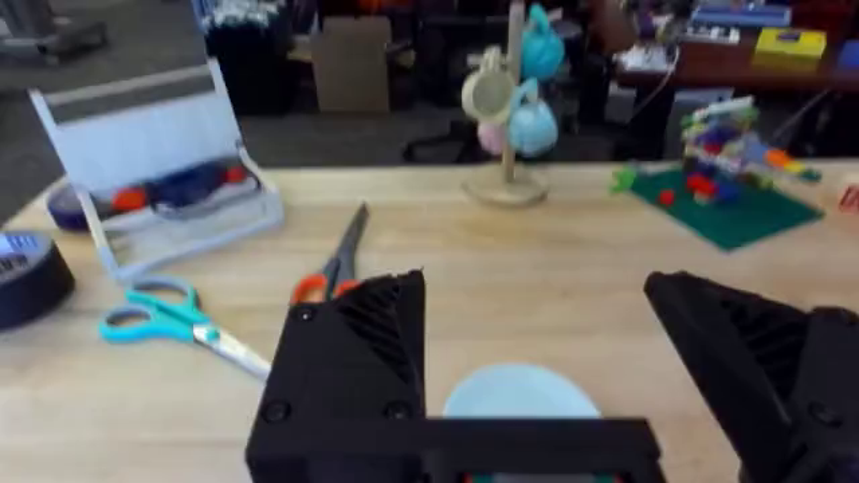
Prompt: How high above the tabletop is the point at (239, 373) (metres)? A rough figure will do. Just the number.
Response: 0.00

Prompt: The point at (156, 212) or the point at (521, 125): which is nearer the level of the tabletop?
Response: point at (156, 212)

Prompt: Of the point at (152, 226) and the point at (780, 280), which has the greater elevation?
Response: point at (152, 226)

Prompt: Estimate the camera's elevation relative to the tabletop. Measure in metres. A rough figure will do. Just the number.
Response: 0.32

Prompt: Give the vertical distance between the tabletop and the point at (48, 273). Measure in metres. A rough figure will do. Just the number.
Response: 0.03

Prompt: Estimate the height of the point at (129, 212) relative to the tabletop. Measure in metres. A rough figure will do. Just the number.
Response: 0.03

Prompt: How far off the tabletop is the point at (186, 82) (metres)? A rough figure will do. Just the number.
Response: 0.13

